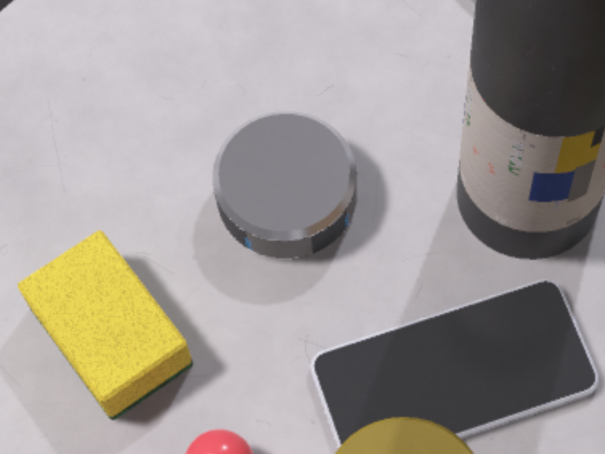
Query: In the actual world, the bottle seen at x=556, y=58 is how far from the can seen at x=286, y=185, in cm? No need to be exact.
Result: 24
Query: In the actual world, the spot at pixel x=514, y=210 is how far from the sponge seen at x=106, y=324, in cm? No need to be exact.
Result: 24
Query: In the actual world, the spot at pixel x=193, y=241 is how far from the spot at pixel x=308, y=227, in cm? No need to be exact.
Result: 8
Query: In the actual world, the spot at pixel x=462, y=409 is how far from the spot at pixel x=353, y=368, in cm? No need to be exact.
Result: 7
